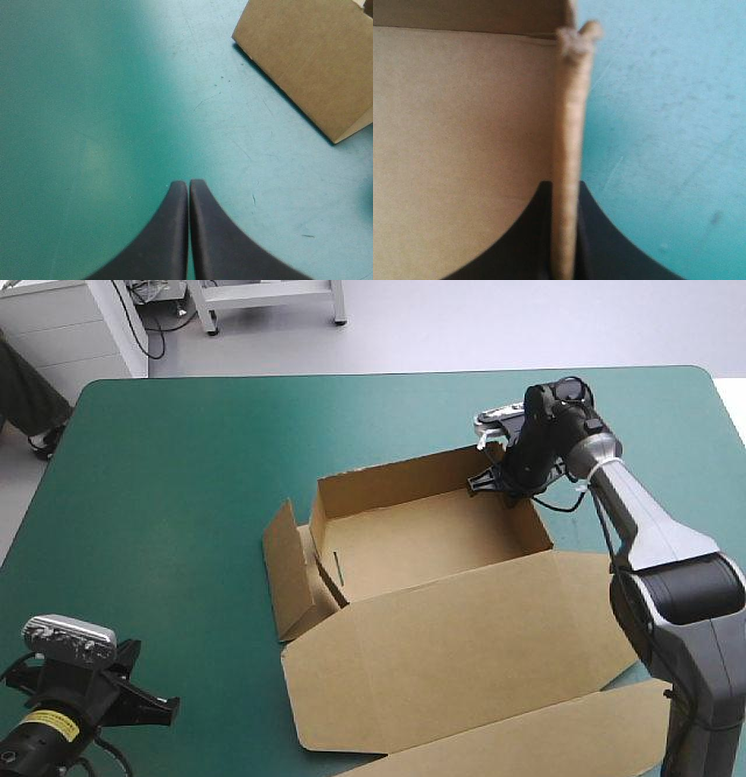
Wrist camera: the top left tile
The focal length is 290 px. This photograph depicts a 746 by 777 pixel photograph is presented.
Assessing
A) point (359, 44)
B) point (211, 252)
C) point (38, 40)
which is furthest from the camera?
point (38, 40)

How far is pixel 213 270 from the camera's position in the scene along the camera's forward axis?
60 millimetres

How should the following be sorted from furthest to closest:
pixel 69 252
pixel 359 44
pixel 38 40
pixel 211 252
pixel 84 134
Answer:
1. pixel 38 40
2. pixel 84 134
3. pixel 69 252
4. pixel 359 44
5. pixel 211 252

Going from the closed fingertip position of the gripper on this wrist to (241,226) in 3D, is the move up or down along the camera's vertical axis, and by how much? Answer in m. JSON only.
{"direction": "down", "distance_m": 0.058}

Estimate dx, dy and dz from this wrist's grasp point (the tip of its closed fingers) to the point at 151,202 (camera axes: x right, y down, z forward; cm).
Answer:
(-3.4, 4.4, 16.5)

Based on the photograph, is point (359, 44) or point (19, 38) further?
point (19, 38)

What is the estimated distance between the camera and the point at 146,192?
0.956 feet

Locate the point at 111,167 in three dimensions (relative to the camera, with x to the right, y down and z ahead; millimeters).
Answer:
(-79, 46, 314)

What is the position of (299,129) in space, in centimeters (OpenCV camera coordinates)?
(11.7, 0.4, 29.3)

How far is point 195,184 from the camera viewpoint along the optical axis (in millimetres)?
112

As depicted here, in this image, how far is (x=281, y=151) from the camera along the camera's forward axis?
285 mm

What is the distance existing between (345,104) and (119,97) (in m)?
0.25

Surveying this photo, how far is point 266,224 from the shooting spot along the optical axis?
0.25m

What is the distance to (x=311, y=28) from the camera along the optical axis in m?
0.26

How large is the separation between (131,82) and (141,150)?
105 mm

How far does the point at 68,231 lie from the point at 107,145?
97 mm

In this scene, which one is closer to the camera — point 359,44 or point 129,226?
point 359,44

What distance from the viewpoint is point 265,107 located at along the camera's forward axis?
31.5 cm

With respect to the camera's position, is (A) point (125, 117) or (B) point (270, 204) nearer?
(B) point (270, 204)

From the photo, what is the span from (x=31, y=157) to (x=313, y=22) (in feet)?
1.09

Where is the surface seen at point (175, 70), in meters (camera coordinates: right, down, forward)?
(-0.011, -0.070, 0.370)

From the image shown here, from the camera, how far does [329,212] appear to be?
249 millimetres

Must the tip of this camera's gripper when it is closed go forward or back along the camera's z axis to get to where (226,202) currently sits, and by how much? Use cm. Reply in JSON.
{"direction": "forward", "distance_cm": 15.0}

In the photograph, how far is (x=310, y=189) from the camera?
26.1 centimetres

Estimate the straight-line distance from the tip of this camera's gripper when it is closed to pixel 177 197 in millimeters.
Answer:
22

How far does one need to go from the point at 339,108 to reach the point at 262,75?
0.10 metres

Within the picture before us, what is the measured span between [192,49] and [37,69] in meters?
0.23
